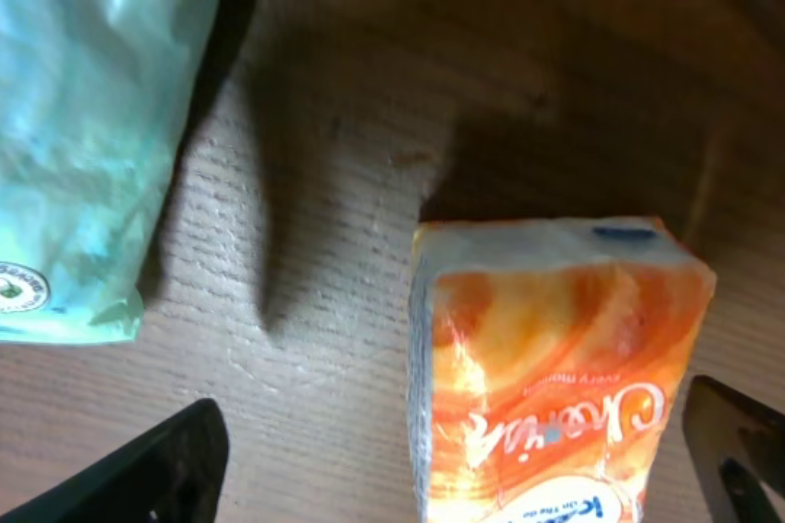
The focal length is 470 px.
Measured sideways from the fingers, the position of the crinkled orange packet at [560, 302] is 2.0cm to the right.
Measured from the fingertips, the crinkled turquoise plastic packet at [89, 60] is 8.2cm away.
